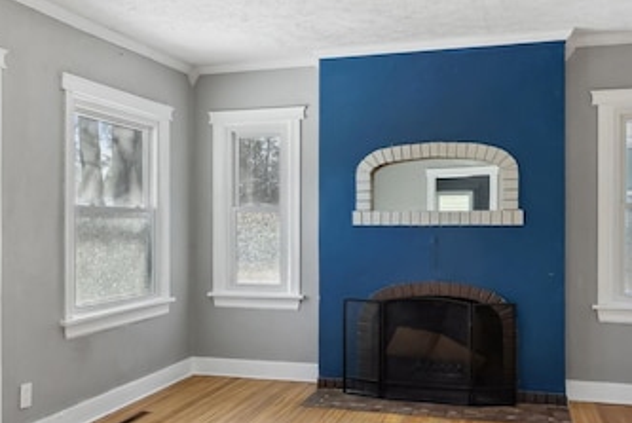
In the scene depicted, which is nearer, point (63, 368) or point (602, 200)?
point (63, 368)

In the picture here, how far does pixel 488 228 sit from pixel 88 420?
10.2 feet

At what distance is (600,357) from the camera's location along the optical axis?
5029mm

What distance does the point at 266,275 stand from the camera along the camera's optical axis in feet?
18.9

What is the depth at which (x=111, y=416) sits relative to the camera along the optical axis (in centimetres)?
454

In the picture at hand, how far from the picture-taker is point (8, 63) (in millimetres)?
3790

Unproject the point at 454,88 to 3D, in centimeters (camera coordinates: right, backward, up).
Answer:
(103, -516, 92)

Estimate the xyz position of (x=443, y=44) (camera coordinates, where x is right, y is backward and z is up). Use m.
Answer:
(0.93, -5.13, 1.23)

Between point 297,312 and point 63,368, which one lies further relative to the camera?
point 297,312

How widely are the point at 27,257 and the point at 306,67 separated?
2761 mm

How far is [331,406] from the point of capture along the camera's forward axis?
4850 millimetres

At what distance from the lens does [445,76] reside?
17.0ft

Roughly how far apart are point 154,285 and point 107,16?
2.10 meters

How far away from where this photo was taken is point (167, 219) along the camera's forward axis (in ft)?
17.9

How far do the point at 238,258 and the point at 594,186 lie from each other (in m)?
2.86

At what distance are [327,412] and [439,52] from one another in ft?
9.05

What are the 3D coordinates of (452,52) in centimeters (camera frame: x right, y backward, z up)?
(101, -516, 119)

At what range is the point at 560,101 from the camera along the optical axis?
4969 millimetres

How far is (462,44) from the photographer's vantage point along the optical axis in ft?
16.7

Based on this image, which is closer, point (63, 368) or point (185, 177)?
point (63, 368)

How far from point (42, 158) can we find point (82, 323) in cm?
108
